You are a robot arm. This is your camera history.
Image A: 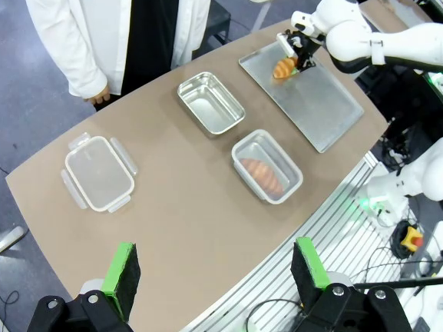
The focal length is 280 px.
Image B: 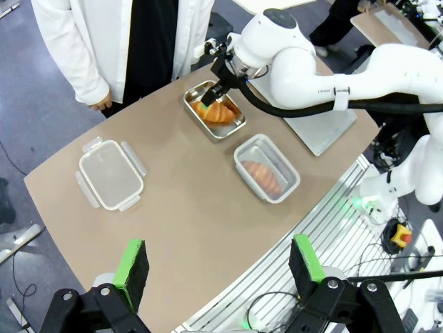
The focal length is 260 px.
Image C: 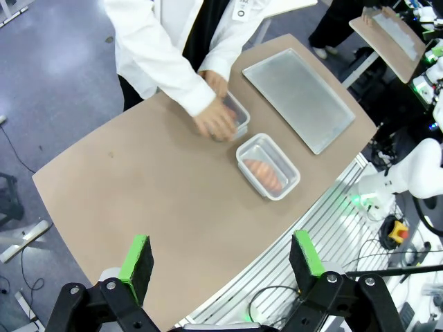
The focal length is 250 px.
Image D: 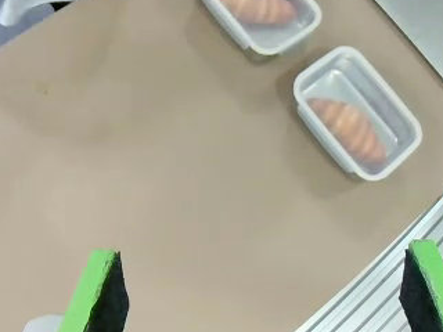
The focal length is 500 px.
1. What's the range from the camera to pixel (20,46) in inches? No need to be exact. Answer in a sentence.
From the lens, pixel (20,46) is about 28 inches away.
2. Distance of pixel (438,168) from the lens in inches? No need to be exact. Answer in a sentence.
The camera depth at pixel (438,168) is 30 inches.
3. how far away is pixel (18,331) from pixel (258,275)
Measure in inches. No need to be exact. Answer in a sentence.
The distance separating pixel (258,275) and pixel (18,331) is roughly 14 inches.
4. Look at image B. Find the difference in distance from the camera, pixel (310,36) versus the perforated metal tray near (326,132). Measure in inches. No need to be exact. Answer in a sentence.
The difference in camera distance, pixel (310,36) minus the perforated metal tray near (326,132), is 57 inches.
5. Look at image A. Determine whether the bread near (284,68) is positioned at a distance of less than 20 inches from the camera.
nope
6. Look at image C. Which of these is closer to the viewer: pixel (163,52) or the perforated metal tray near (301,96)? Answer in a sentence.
Between pixel (163,52) and the perforated metal tray near (301,96), the one more in the foreground is pixel (163,52).
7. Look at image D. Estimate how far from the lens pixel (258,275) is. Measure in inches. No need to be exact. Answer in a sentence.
The depth of pixel (258,275) is 27 inches.
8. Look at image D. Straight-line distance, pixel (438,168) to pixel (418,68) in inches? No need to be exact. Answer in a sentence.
Pixel (438,168) and pixel (418,68) are 7 inches apart.
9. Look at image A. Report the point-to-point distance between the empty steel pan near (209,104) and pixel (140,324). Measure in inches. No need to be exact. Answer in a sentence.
The distance of the empty steel pan near (209,104) from pixel (140,324) is about 25 inches.
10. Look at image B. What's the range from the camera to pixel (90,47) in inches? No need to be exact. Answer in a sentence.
Relative to the camera, pixel (90,47) sits at a depth of 23 inches.
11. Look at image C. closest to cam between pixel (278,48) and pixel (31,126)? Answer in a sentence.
Measured from the camera, the closer of pixel (278,48) and pixel (31,126) is pixel (278,48).
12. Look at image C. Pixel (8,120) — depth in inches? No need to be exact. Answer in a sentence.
The picture puts pixel (8,120) at a depth of 58 inches.
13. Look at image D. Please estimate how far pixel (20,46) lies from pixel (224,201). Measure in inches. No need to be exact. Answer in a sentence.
The real-world distance between pixel (20,46) and pixel (224,201) is approximately 16 inches.
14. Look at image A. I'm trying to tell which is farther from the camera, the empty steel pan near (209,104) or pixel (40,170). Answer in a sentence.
Checking the empty steel pan near (209,104) against pixel (40,170), the farther from the camera turns out to be the empty steel pan near (209,104).
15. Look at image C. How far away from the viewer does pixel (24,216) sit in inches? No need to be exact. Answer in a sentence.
Along the camera's viewing axis, pixel (24,216) is 52 inches out.
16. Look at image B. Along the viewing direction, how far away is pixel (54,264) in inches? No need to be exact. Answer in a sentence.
Pixel (54,264) is at a depth of 51 inches.
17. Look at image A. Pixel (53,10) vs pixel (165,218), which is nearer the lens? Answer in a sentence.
Comparing how far pixel (53,10) and pixel (165,218) are from the camera, the nearer is pixel (53,10).
